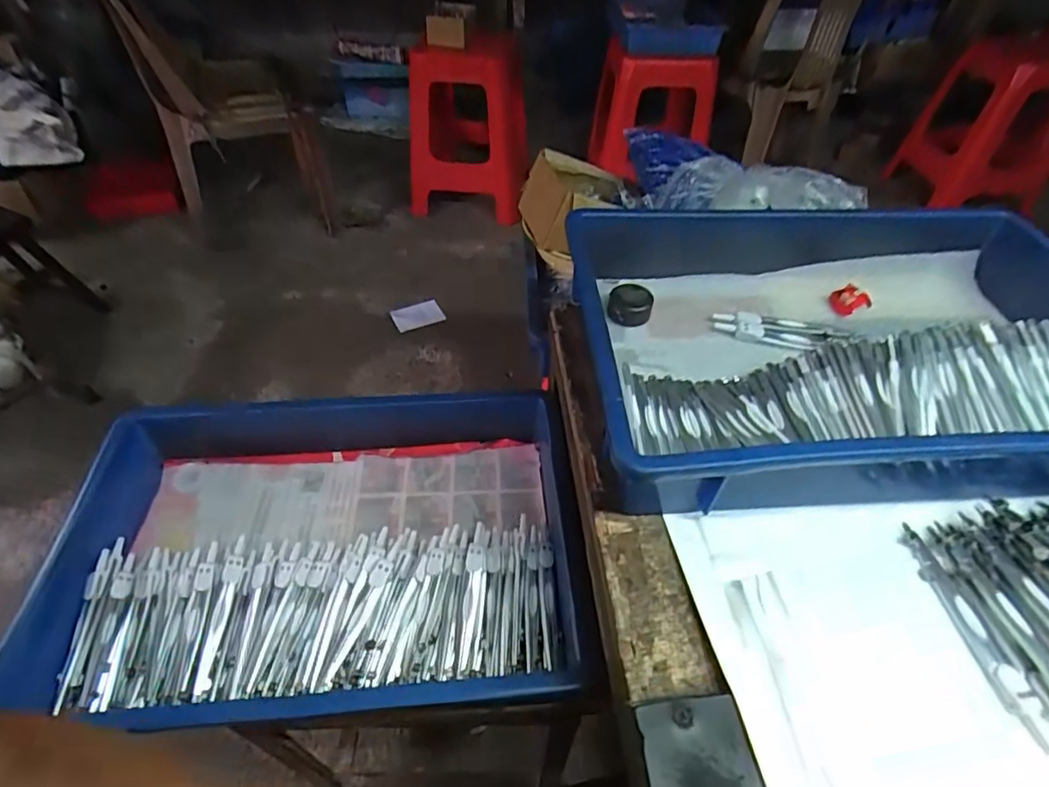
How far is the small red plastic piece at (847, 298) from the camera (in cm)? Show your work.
Endpoints: (829, 307), (867, 292)
True size: about 3.6 cm
Size in pixels = sqrt((867 - 829)^2 + (307 - 292)^2) = 41 px
Focal length: about 560 px
Depth = focal length * true size / size in pixels = 560 * 3.6 / 41 = 49.2 cm
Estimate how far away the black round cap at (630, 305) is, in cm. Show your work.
Endpoints: (606, 305), (653, 305)
True size: about 4.1 cm
Size in pixels = 653 - 606 = 47 px
Depth = focal length * true size / size in pixels = 560 * 4.1 / 47 = 48.9 cm
